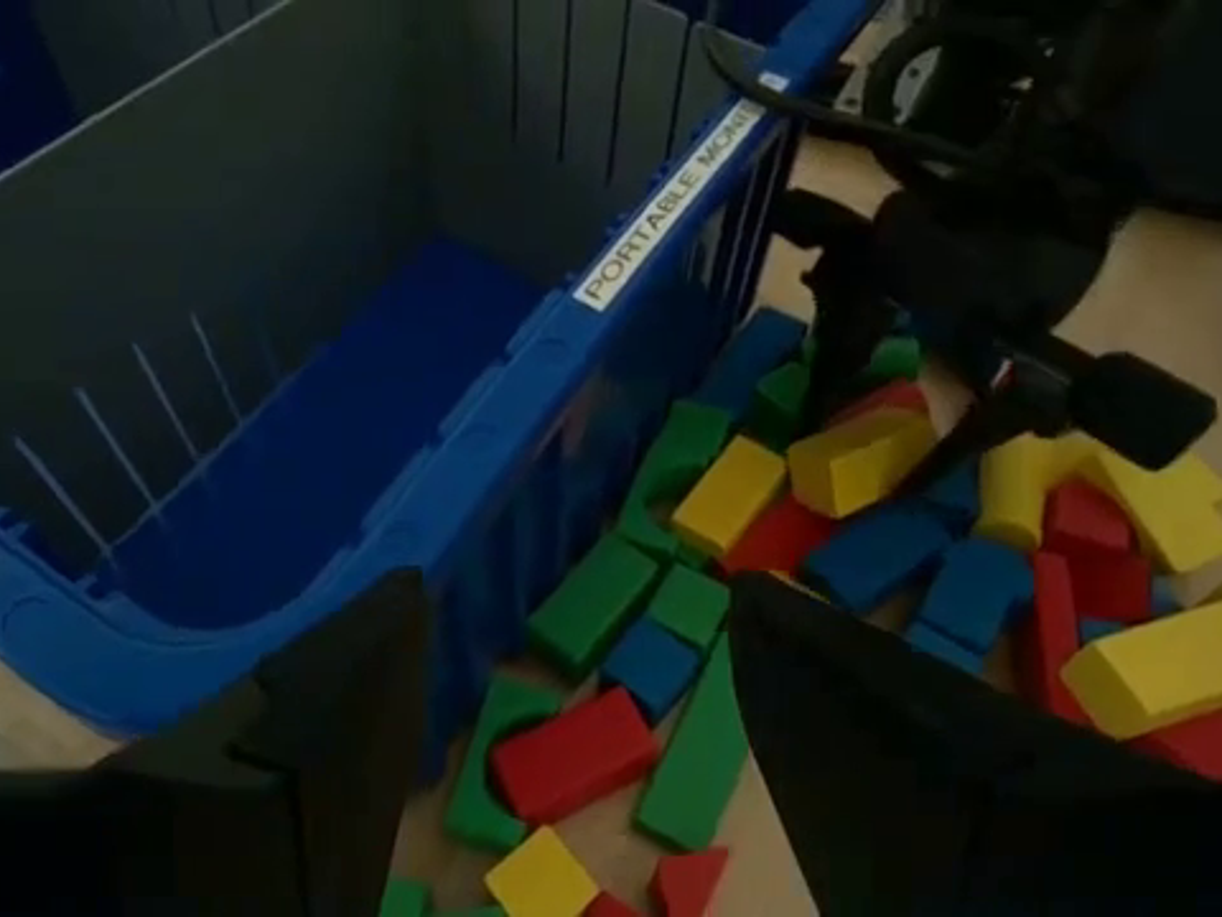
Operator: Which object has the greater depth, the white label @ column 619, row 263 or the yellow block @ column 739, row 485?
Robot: the yellow block
